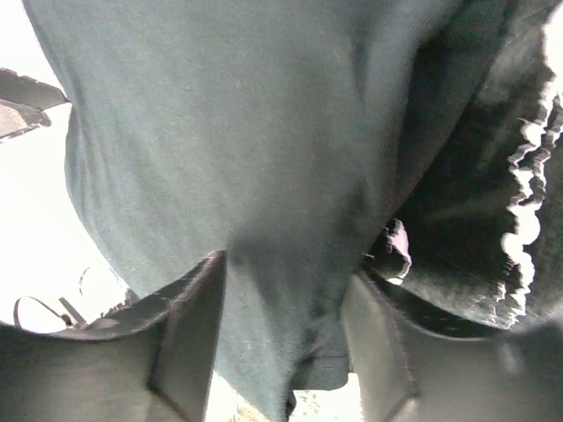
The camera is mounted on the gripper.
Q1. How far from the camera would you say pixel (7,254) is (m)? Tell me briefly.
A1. It's about 0.686 m away.

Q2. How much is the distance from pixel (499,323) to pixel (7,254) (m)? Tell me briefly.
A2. ~0.841 m

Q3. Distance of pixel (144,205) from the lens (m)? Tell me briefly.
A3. It's about 0.181 m away.

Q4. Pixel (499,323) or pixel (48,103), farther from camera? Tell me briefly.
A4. Pixel (48,103) is the farther one.

